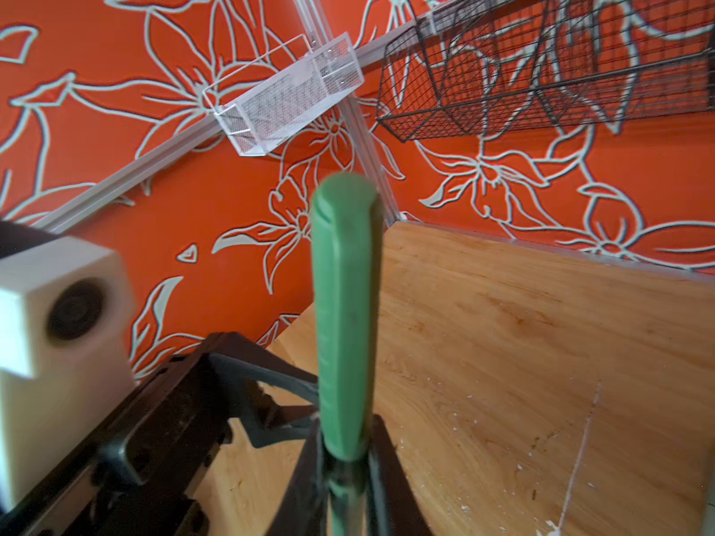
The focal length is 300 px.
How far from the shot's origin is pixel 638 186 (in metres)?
0.43

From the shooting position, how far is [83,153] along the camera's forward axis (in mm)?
473

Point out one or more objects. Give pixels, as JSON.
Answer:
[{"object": "cap", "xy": [346, 297]}]

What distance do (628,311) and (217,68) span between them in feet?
2.54

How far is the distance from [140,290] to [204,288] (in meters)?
0.11

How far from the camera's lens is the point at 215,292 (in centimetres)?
64.8

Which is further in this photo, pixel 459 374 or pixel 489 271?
pixel 489 271

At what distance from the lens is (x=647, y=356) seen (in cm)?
37.8

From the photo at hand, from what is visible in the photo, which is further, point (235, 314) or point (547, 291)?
point (235, 314)

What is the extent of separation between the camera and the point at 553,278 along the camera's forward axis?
51.1cm

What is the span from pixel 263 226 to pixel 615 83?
0.63 metres

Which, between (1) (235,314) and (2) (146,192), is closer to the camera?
(2) (146,192)

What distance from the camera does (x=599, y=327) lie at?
0.43m

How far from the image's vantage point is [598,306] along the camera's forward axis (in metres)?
0.45

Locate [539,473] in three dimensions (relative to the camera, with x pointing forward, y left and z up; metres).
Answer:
(0.342, -0.199, -0.211)

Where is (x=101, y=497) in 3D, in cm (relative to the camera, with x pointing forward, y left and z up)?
(10.9, 9.4, -7.9)

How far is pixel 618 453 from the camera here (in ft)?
1.08

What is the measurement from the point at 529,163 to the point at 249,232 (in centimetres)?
56.3
